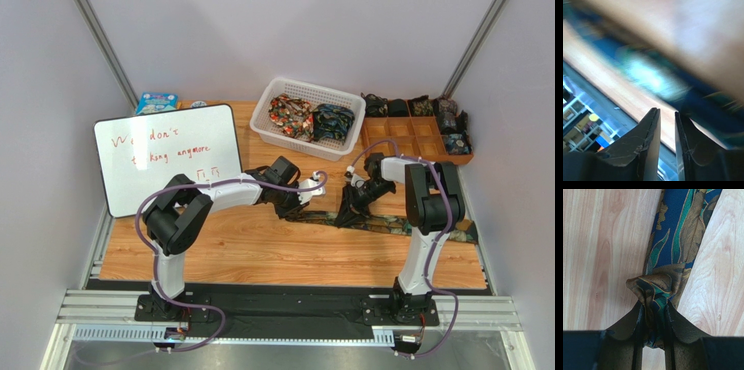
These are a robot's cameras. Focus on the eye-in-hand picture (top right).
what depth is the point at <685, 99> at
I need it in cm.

11.1 cm.

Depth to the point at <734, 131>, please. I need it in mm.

99 mm.

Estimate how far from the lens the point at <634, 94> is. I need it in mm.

229 mm.

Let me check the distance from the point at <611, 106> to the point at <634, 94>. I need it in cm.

20.4 cm.

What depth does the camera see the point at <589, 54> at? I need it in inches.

9.6 in.

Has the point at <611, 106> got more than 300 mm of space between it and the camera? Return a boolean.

True

